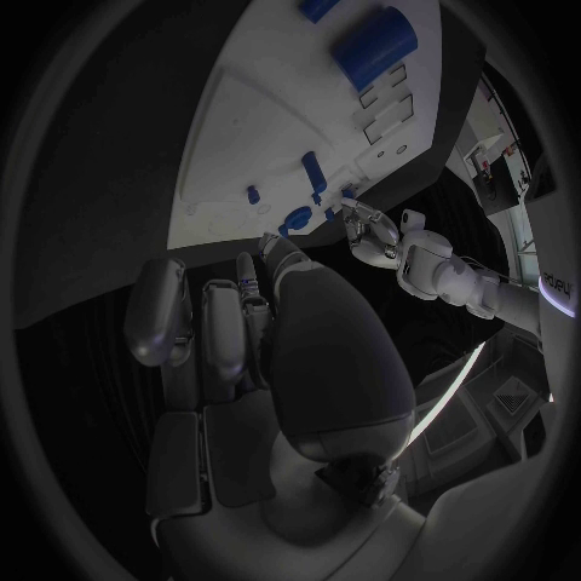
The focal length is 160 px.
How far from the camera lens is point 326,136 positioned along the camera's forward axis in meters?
0.157

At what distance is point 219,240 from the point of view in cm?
27.9

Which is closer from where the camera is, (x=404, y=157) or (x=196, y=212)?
(x=196, y=212)

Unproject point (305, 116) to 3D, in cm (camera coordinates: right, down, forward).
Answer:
(1.9, -13.7, 12.4)

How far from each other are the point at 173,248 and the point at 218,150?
17.7 centimetres

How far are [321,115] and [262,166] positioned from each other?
0.077m

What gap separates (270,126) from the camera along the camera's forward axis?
0.111 metres

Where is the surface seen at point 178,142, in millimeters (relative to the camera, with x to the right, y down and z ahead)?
(-93, -103, 99)

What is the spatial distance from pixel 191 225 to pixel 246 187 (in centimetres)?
9.6

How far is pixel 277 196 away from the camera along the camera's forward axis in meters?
0.229

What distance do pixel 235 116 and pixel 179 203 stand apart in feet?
0.360

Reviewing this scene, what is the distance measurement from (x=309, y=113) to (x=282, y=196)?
0.121 meters

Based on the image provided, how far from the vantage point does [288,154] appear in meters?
0.149

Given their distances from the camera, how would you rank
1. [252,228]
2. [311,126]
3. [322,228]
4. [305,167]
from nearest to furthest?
1. [311,126]
2. [305,167]
3. [252,228]
4. [322,228]

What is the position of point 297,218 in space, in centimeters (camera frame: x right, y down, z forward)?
(2.2, -11.6, 31.8)

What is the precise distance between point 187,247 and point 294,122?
0.233m

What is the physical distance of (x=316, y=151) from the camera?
0.160 metres

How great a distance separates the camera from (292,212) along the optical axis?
312 millimetres

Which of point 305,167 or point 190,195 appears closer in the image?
point 190,195

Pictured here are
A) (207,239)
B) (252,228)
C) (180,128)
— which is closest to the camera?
(180,128)

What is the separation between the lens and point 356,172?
0.245 meters

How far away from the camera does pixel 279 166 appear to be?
0.528 feet

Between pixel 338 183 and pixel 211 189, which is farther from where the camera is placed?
pixel 338 183
